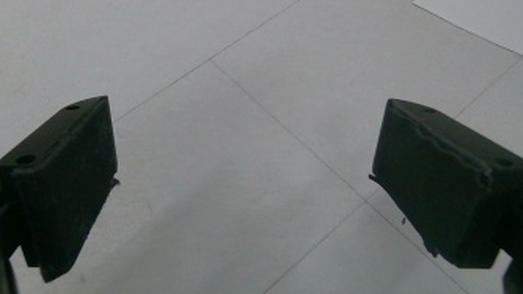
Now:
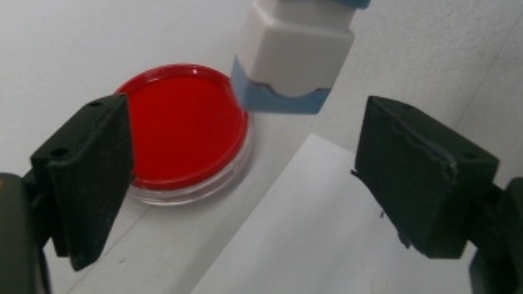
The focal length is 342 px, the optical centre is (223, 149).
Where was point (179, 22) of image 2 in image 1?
out of view
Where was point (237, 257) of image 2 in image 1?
out of view
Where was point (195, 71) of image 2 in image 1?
out of view
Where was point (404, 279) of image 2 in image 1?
out of view
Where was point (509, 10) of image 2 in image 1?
out of view
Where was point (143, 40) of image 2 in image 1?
out of view
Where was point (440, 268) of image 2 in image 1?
out of view
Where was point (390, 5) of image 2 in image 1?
out of view
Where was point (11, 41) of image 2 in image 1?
out of view
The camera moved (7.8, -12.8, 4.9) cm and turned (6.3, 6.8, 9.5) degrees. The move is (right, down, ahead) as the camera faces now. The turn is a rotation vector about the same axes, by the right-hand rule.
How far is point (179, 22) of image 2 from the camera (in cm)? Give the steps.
In image 1: out of view, so can't triangulate
Depth ~ 23.5 cm
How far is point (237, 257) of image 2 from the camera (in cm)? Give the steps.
In image 1: out of view, so can't triangulate
Depth ~ 14.2 cm
